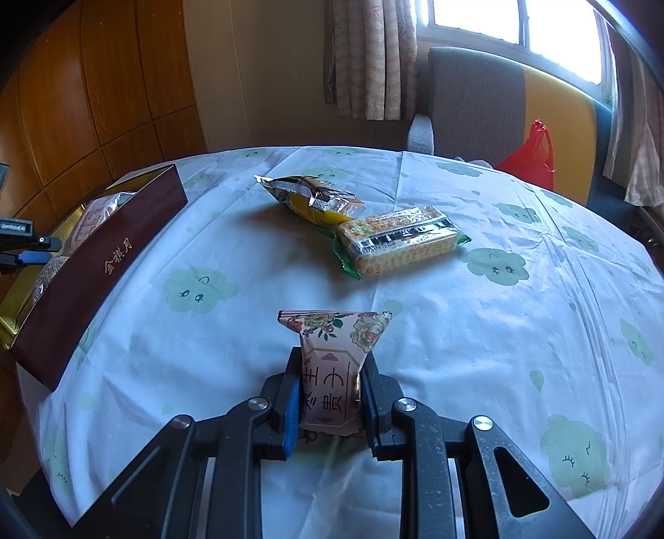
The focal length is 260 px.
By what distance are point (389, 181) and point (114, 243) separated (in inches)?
11.69

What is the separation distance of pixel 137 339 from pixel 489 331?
22.7 centimetres

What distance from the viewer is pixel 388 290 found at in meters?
0.159

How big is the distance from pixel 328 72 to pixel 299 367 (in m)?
1.343

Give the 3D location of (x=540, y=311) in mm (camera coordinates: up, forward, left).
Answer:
(-15, 135, -150)

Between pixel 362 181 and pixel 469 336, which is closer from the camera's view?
pixel 469 336

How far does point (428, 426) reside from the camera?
0.216ft

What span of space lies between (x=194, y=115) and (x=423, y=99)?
1462 mm

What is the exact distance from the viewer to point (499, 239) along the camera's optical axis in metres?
0.193

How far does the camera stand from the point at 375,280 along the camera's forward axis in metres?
0.165

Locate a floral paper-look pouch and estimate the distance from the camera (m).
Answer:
(332,361), 0.095 m

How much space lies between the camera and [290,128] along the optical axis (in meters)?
1.223

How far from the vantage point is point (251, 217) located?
234 millimetres

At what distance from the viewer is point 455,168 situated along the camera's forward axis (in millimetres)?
308

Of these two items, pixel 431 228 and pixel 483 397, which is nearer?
pixel 483 397

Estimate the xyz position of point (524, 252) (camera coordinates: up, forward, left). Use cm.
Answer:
(3.4, 18.0, -17.5)

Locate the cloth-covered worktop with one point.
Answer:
(519, 332)

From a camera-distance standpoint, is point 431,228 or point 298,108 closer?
point 431,228

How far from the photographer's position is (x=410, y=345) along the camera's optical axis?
13.0 centimetres
